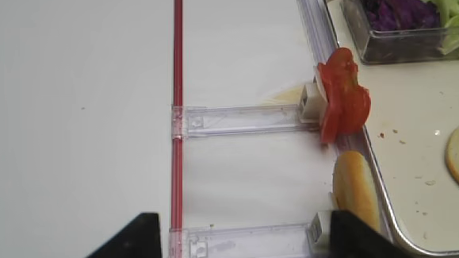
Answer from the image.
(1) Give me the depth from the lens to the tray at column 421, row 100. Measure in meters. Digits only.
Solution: 0.427
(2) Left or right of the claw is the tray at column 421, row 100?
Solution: right
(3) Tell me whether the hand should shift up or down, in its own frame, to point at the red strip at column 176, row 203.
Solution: down
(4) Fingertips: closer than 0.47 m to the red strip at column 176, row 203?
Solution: Yes.
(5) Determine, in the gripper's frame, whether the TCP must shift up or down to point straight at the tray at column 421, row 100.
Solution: down
